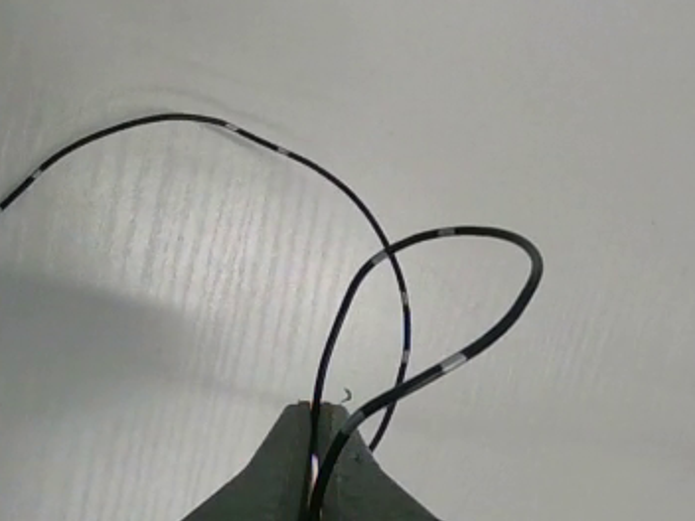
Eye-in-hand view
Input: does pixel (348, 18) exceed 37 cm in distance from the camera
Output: Nope
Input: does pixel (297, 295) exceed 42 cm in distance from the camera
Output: Nope
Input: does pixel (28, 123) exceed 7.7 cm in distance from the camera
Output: Yep
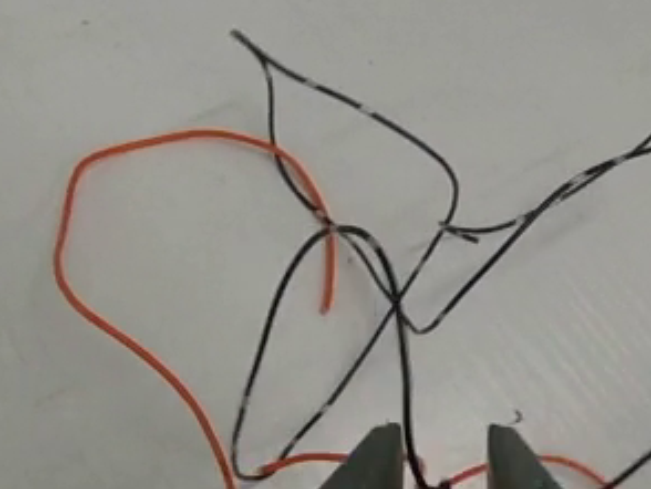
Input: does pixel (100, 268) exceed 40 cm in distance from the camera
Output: Nope
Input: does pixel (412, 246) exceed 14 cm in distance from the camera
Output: Yep
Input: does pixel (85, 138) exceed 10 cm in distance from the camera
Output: Yep
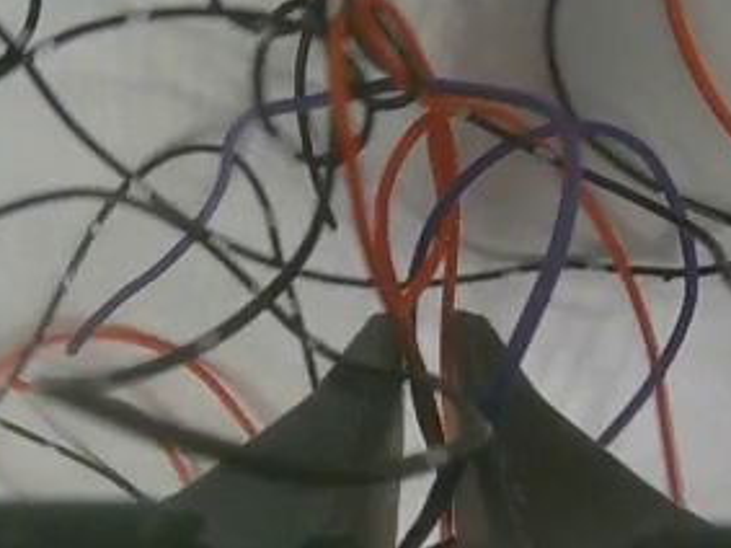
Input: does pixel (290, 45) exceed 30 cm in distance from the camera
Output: Nope
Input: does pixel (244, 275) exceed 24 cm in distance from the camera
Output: Nope
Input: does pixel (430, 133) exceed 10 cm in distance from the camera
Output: Yep
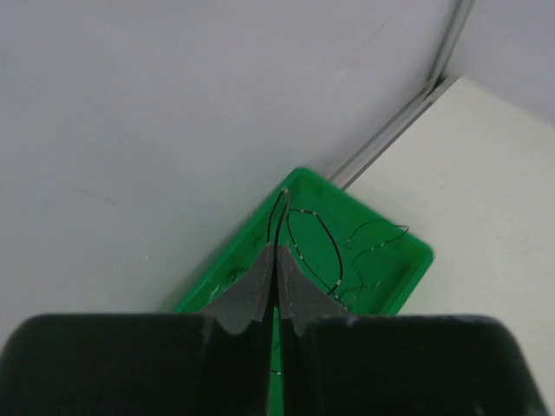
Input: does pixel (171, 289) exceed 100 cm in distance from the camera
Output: Nope
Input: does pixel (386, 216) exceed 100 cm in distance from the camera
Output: Nope
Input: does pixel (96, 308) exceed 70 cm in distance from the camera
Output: Nope
